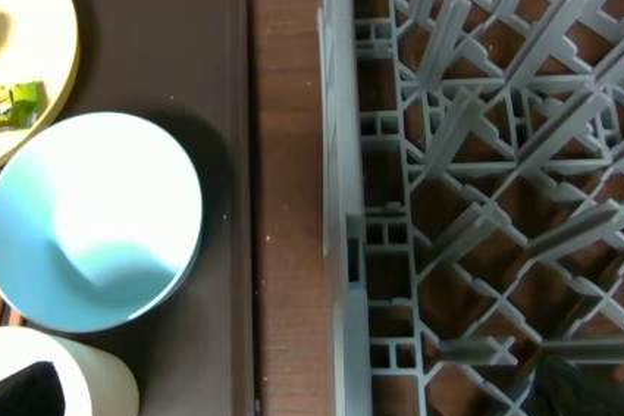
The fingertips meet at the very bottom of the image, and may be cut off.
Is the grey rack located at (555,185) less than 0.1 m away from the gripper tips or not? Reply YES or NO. NO
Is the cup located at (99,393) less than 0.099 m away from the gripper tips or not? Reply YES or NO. NO
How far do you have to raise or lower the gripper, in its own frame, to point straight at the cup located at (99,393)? 0.078 m down
